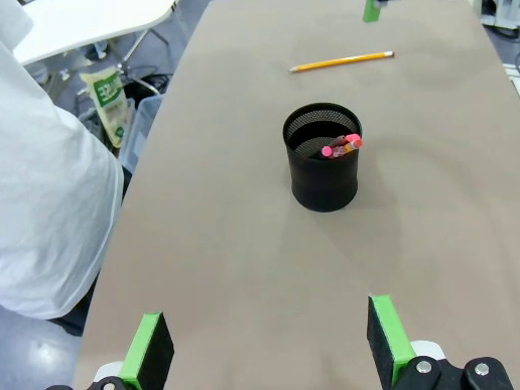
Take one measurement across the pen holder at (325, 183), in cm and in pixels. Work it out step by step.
Physical size ≈ 12.5 cm
Edges: (322, 103), (322, 211)
Size in pixels = 211 − 103 = 108 px
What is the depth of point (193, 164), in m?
0.506
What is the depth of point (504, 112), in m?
0.464
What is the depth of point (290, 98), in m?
0.542
